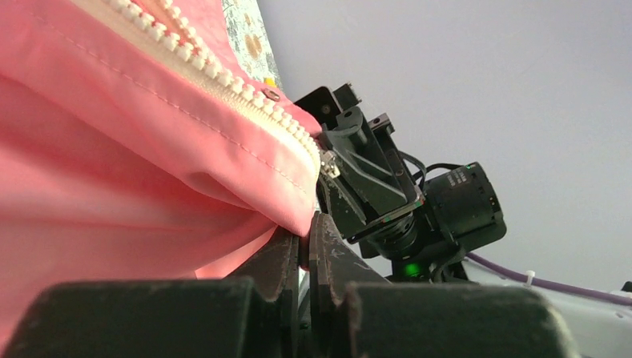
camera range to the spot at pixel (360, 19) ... 0.60m
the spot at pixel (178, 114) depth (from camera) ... 0.10m
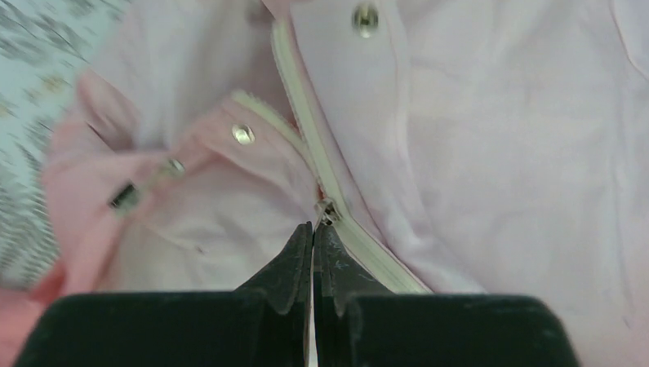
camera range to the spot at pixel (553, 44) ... 0.21m
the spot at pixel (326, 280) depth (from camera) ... 0.08m
